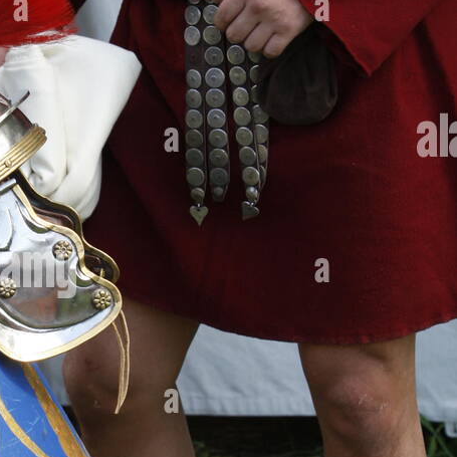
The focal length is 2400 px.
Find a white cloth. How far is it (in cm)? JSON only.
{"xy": [69, 110], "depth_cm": 247.2}
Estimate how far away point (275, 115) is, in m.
2.780
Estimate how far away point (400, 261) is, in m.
2.797
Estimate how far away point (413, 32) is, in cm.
279.4
